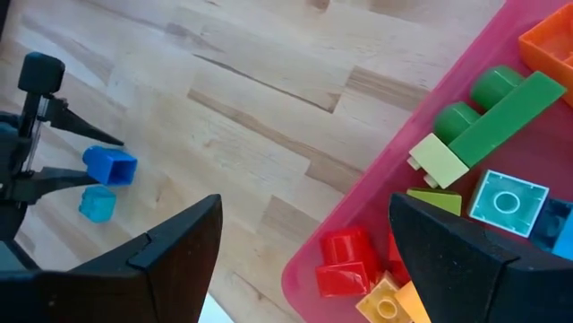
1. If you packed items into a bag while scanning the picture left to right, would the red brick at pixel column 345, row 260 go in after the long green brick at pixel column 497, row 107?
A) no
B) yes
A
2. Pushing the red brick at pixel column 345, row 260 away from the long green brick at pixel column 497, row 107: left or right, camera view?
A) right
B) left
B
